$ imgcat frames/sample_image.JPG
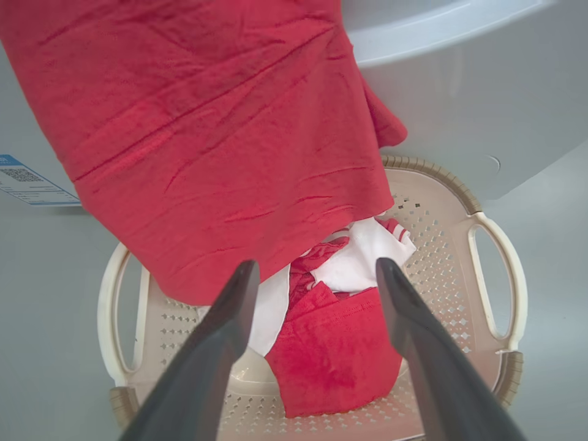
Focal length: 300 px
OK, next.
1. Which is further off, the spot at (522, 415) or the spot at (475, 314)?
The spot at (522, 415)
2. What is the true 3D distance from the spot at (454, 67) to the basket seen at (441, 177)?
Approx. 7.3 centimetres
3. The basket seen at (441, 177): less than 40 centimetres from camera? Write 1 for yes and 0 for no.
1
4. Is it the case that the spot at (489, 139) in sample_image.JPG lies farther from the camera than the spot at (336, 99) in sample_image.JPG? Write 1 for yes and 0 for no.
1
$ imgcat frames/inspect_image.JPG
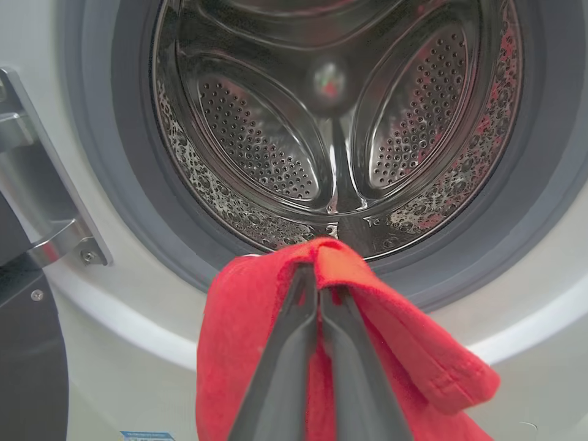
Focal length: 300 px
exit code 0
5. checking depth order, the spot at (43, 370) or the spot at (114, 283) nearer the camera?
The spot at (43, 370)
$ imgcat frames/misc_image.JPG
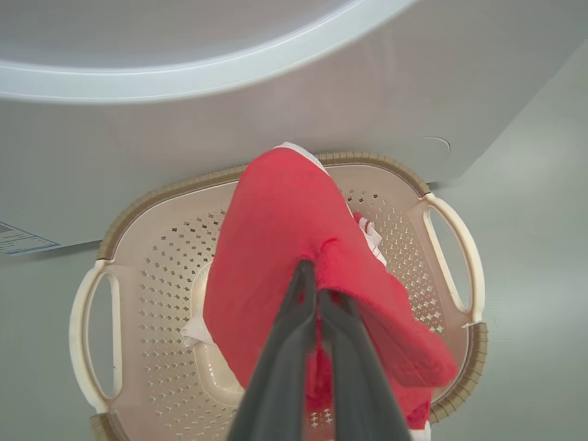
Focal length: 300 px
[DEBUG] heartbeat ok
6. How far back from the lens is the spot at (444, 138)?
Approx. 27.0 centimetres
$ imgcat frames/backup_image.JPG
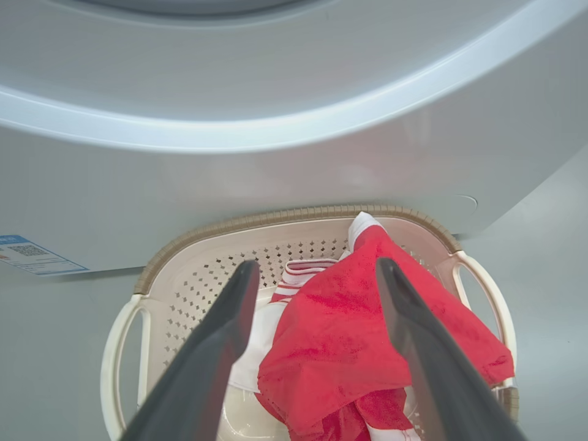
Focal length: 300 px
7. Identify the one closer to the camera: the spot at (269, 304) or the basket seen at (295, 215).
The basket seen at (295, 215)
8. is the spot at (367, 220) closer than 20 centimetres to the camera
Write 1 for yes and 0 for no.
0
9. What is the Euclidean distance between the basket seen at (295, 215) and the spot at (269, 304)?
Approx. 10.5 centimetres
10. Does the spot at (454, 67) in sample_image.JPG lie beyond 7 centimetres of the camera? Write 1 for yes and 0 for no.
1
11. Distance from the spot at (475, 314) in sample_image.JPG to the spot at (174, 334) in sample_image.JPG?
Approx. 22.4 centimetres
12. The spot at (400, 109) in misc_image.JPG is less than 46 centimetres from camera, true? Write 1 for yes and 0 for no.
1
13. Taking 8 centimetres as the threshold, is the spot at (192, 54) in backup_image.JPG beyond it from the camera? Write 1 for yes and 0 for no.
1
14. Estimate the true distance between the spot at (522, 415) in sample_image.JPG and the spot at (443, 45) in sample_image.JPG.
Approx. 43.5 centimetres
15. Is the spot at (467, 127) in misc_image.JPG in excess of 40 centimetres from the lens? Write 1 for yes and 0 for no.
0
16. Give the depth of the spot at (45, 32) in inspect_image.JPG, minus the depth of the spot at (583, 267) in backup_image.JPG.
-27.4 centimetres
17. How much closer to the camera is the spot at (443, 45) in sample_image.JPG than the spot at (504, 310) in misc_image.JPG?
22.5 centimetres
